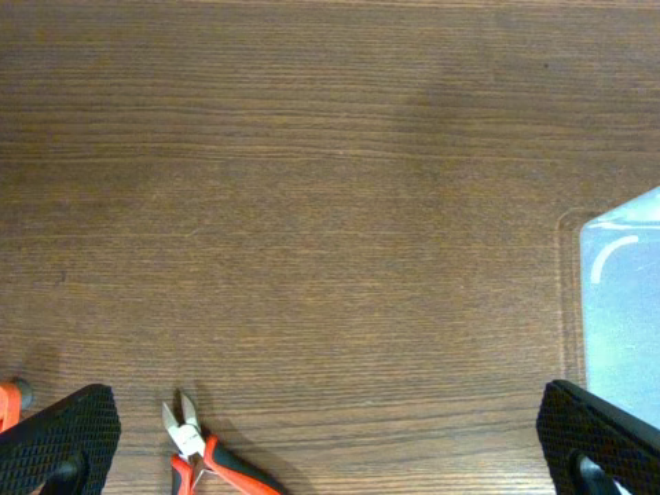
Measured from the camera, the spot at pixel (134, 121) is 266 mm away.
The spot at pixel (189, 226) appears at a camera distance of 255 mm.
From where the picture was taken, the spot at pixel (279, 140) is about 266 mm away.
The distance from the spot at pixel (279, 417) to the spot at pixel (29, 52) is 264 mm.
